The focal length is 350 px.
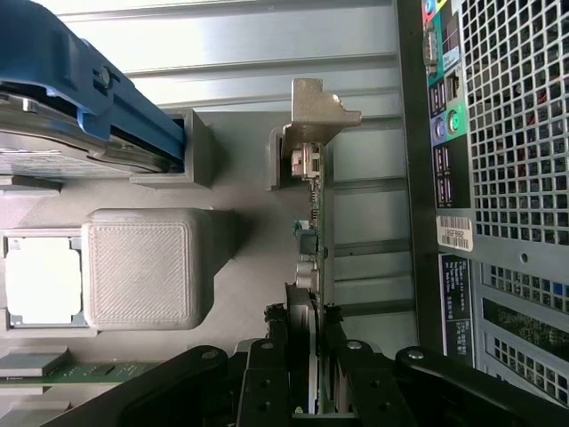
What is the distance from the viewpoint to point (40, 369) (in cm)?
19.4

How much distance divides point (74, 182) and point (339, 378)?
20.0 cm

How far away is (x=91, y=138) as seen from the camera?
103 millimetres

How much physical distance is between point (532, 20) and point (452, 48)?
0.183 feet

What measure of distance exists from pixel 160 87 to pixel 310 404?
0.657 feet

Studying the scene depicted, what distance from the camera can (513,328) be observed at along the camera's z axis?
17.7cm

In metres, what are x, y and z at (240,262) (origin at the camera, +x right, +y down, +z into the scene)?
(-0.027, 0.028, 0.221)

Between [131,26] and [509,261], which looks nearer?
[509,261]

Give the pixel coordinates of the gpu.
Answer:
(313, 209)

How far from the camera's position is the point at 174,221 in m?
0.080

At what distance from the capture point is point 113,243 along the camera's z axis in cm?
8.0

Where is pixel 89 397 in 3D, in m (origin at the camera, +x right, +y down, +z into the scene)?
(-0.124, 0.114, 0.221)

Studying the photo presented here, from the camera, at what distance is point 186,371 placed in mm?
92

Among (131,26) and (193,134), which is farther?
(131,26)

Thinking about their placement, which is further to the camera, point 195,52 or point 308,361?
point 195,52

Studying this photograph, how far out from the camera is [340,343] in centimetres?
11.5

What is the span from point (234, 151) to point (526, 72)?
152mm

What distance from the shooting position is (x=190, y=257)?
0.081 metres
